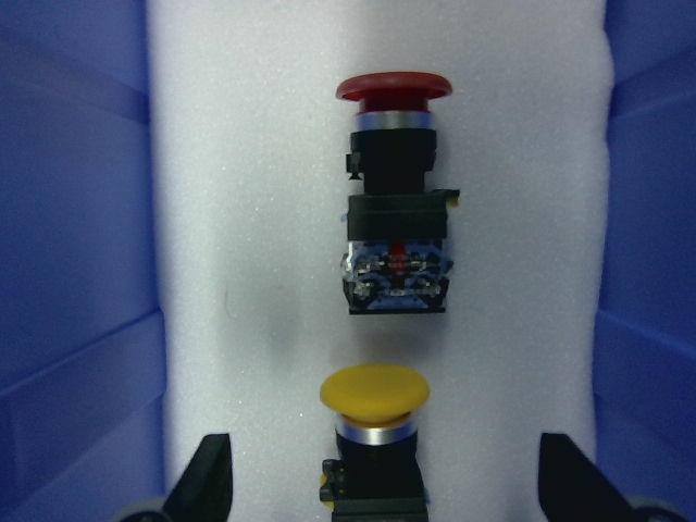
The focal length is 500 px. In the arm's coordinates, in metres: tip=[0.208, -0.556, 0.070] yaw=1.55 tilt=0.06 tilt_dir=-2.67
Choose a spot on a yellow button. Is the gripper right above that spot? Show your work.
Yellow button: at (375, 394)
Where the gripper would land: (388, 432)
Gap right in the picture ≈ -0.004 m
Gap up in the picture ≈ 0.012 m
Picture right, in the arm's axes = (cos(yaw), sin(yaw)) = (cos(1.55), sin(1.55)) = (0.021, 1.000)
Picture up, in the arm's axes = (-sin(yaw), cos(yaw)) = (-1.000, 0.021)
Move = gap right * picture right + gap up * picture up = -0.004 * (0.021, 1.000) + 0.012 * (-1.000, 0.021) = (-0.012, -0.004) m
New position = tip + move = (0.208, -0.556) + (-0.012, -0.004) = (0.196, -0.560) m
Length of the move = sqrt((-0.012)^2 + (-0.004)^2) = 0.013 m
Lined up (within 0.02 m)? 0.013 < 0.02, so yes
